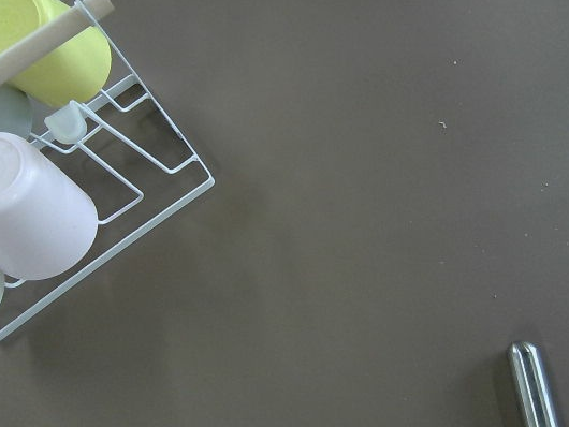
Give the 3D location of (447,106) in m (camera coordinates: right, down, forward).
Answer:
(0.147, -0.096, 0.445)

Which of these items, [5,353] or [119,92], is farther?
[119,92]

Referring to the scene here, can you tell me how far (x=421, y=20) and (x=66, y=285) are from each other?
0.40 metres

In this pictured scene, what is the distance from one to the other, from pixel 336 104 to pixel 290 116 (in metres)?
0.04

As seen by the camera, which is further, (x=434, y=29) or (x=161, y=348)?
(x=434, y=29)

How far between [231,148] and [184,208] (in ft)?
0.23

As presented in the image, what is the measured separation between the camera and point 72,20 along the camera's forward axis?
293 millimetres

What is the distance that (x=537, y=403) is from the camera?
1.186 ft

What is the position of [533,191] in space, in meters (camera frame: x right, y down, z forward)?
(0.212, -0.019, 0.418)

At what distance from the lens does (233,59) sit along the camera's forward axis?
1.562 ft

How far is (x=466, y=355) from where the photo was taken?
0.39 m

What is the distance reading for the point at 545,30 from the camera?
45.6cm

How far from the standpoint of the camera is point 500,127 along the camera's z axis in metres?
0.44

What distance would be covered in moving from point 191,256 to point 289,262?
84 millimetres

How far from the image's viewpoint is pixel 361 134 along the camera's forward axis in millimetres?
445

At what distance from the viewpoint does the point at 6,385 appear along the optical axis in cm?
41.5

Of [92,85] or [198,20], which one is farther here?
[198,20]

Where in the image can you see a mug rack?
(119, 161)
